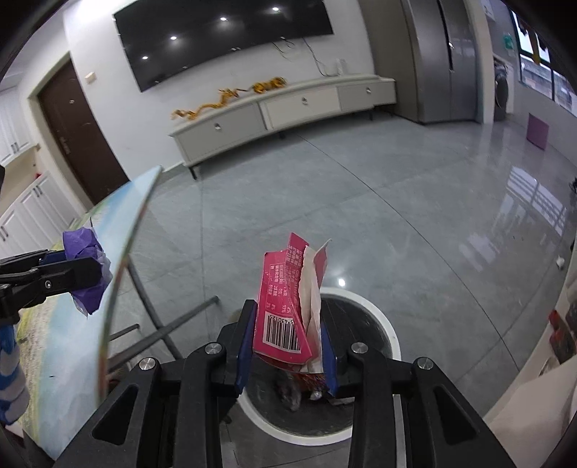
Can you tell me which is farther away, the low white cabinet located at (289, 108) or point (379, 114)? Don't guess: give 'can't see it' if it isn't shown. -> Point (379, 114).
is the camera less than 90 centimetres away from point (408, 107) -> No.
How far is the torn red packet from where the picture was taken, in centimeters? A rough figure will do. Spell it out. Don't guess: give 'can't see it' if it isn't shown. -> Ten centimetres.
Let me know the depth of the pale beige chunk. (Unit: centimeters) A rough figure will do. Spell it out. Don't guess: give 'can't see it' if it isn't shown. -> can't see it
